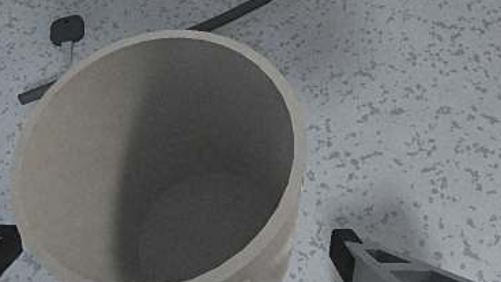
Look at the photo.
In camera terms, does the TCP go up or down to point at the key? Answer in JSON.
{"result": "up"}

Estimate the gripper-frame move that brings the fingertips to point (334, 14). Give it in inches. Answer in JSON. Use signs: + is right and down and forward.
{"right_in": 3.4, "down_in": -3.0, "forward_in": 5.9}

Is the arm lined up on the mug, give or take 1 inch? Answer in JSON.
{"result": true}

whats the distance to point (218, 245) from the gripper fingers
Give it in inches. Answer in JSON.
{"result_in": 2.6}

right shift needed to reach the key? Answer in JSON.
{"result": false}

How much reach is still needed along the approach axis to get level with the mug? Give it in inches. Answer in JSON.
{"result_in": 2.9}

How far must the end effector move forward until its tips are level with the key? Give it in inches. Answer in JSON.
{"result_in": 6.7}

